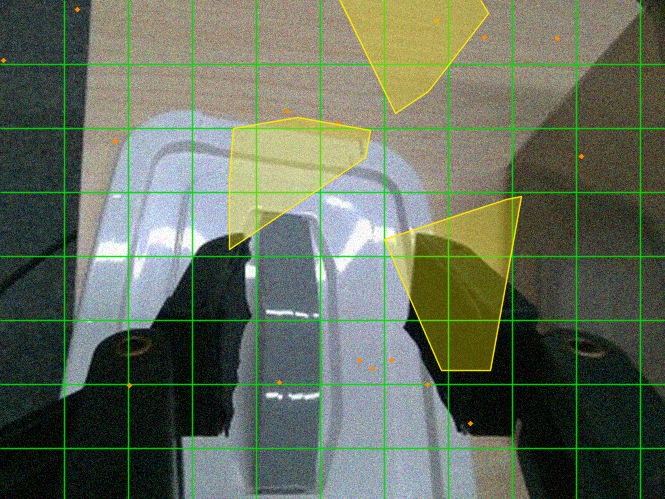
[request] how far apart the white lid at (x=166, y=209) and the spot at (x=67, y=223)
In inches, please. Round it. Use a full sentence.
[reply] A straight line from the white lid at (x=166, y=209) to the spot at (x=67, y=223) would be 28 in long.
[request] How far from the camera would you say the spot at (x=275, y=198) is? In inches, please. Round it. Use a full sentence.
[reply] The spot at (x=275, y=198) appears at a camera distance of 9 in.
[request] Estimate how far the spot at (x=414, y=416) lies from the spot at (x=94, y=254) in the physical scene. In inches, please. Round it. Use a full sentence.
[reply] The vector from the spot at (x=94, y=254) to the spot at (x=414, y=416) has a length of 6 in.
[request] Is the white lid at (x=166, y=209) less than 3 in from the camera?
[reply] No
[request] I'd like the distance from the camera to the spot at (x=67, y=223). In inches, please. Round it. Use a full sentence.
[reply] The camera sees the spot at (x=67, y=223) at a depth of 31 in.
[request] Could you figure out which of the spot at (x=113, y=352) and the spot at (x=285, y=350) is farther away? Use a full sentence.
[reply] Of the spot at (x=113, y=352) and the spot at (x=285, y=350), the more remote from the camera is the spot at (x=285, y=350).
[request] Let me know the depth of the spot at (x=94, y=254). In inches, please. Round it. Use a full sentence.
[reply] The distance between the lens and the spot at (x=94, y=254) is 8 in.
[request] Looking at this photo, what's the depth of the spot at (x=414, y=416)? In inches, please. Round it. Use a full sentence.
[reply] In this image, the depth of the spot at (x=414, y=416) is roughly 8 in.
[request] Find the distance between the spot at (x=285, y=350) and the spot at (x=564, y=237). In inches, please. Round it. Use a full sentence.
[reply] The distance separating the spot at (x=285, y=350) and the spot at (x=564, y=237) is roughly 6 in.
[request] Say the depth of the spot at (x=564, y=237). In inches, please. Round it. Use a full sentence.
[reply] From the lens, the spot at (x=564, y=237) is about 9 in away.
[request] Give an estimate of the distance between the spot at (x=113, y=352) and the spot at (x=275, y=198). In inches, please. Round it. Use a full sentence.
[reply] The Euclidean distance from the spot at (x=113, y=352) to the spot at (x=275, y=198) measures 7 in.
